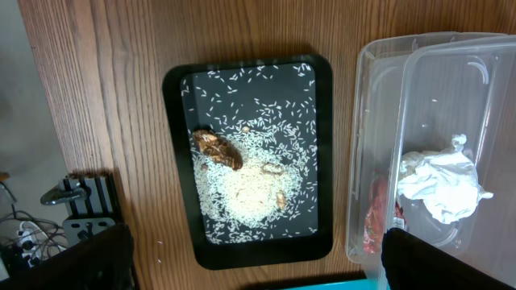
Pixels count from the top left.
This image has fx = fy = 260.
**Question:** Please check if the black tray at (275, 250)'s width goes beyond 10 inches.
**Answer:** no

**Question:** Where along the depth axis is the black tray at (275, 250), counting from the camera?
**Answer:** approximately 15.4 inches

